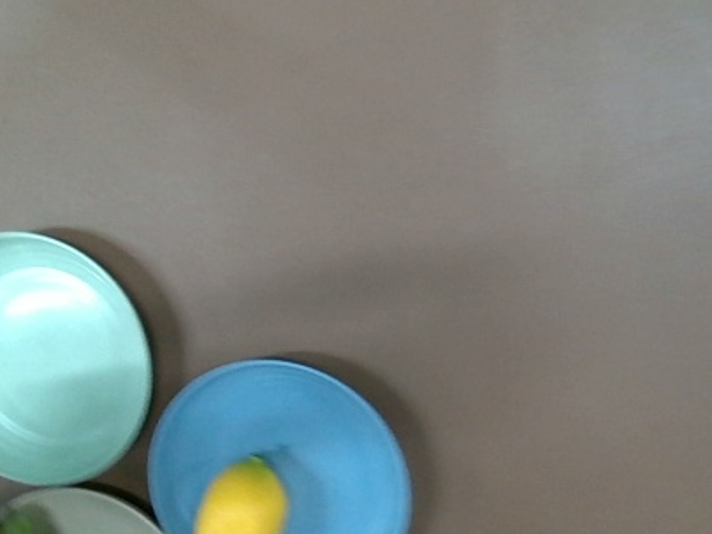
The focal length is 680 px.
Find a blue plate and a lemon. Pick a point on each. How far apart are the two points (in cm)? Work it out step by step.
Blue plate: at (282, 411), depth: about 50.2 cm
Lemon: at (241, 513), depth: about 46.1 cm
Difference in the image plane: about 6.6 cm
Depth difference = 50.2 - 46.1 = 4.1 cm
Straight-line distance = sqrt(difference in the image plane^2 + depth difference^2) = sqrt(6.6^2 + 4.1^2) = 7.8 cm
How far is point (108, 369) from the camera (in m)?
0.518
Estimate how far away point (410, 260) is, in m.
0.479
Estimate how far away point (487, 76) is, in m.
0.450
